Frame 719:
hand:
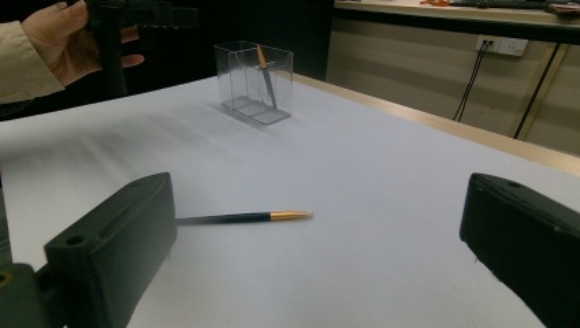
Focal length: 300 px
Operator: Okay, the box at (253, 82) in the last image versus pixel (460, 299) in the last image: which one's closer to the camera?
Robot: In the depth comparison of the box at (253, 82) in the last image and pixel (460, 299) in the last image, the closer one is pixel (460, 299) in the last image.
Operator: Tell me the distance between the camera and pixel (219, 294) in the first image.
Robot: Pixel (219, 294) in the first image appears at a camera distance of 217mm.
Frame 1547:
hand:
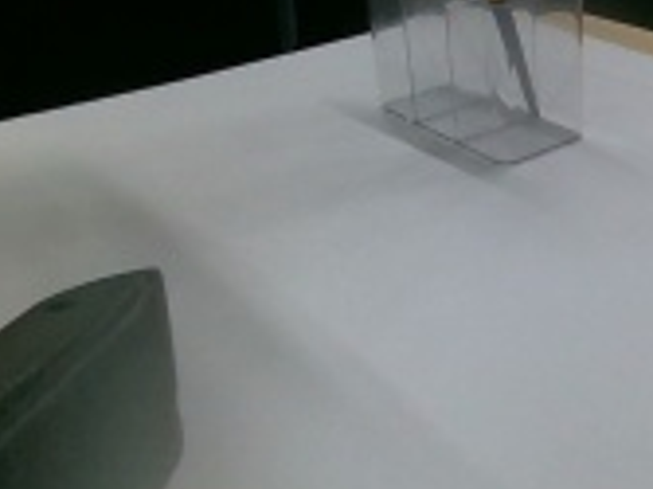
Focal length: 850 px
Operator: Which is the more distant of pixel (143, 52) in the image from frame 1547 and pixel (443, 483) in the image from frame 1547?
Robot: Measured from the camera, the farther of pixel (143, 52) in the image from frame 1547 and pixel (443, 483) in the image from frame 1547 is pixel (143, 52) in the image from frame 1547.
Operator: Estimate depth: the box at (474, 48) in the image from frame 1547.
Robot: The picture puts the box at (474, 48) in the image from frame 1547 at a depth of 415mm.
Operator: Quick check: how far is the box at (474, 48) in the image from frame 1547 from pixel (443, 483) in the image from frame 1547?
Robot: Pixel (443, 483) in the image from frame 1547 lies at a distance from the box at (474, 48) in the image from frame 1547 of about 238mm.
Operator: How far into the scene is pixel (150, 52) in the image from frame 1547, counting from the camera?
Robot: Pixel (150, 52) in the image from frame 1547 appears at a camera distance of 947mm.
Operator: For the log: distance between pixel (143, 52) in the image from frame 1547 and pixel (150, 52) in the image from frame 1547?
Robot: The distance separating pixel (143, 52) in the image from frame 1547 and pixel (150, 52) in the image from frame 1547 is roughly 8mm.
